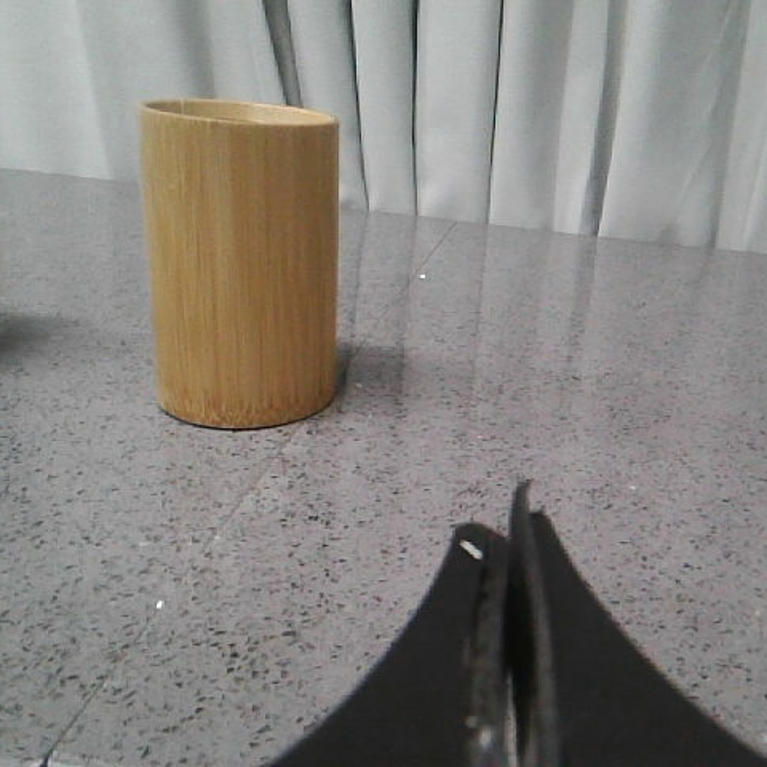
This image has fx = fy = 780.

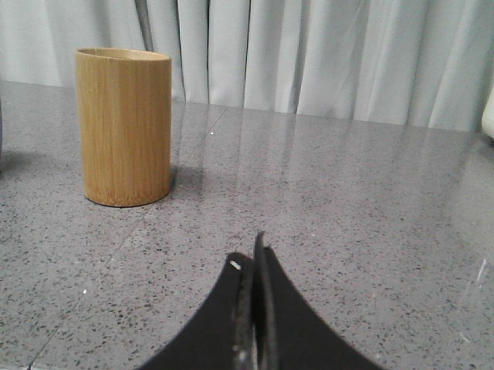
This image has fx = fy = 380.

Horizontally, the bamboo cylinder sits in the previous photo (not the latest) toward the left.
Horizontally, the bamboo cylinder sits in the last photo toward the left.
